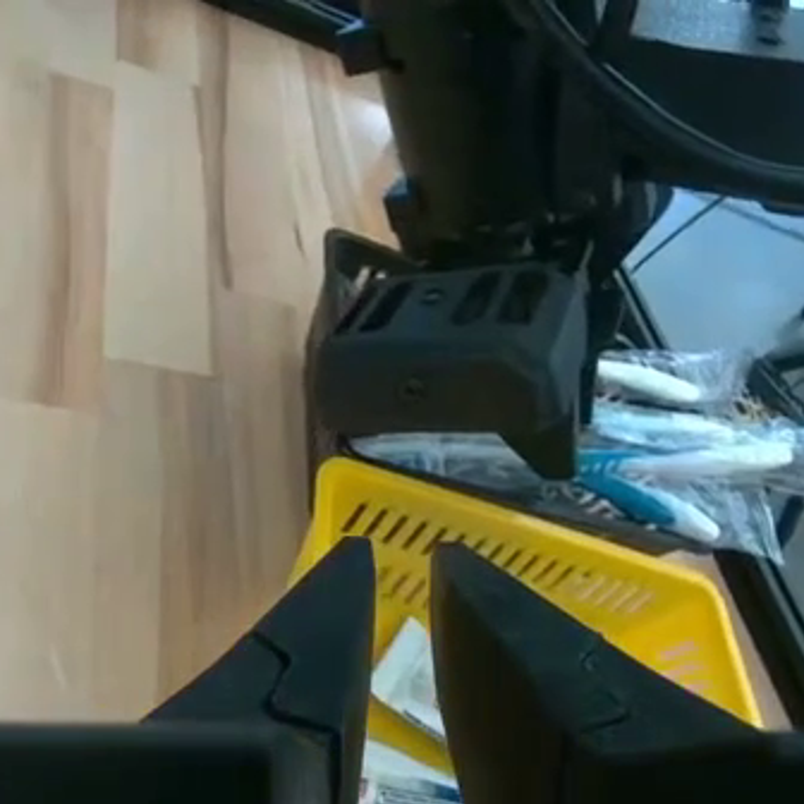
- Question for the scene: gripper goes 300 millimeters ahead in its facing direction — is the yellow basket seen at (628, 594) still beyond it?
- No.
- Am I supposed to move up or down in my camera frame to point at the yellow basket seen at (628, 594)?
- Down.
